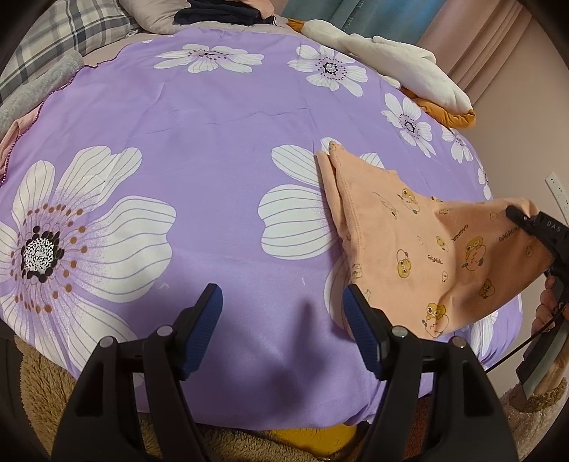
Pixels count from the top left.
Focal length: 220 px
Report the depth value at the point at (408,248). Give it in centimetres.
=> approx. 19 cm
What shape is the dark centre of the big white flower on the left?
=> Roughly round
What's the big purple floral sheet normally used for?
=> Covering a bed
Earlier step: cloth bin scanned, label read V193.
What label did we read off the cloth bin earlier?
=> The cloth bin's label read V193.
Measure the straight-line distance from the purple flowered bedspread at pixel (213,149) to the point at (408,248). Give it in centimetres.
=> approx. 22 cm
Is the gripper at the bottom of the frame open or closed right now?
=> Open
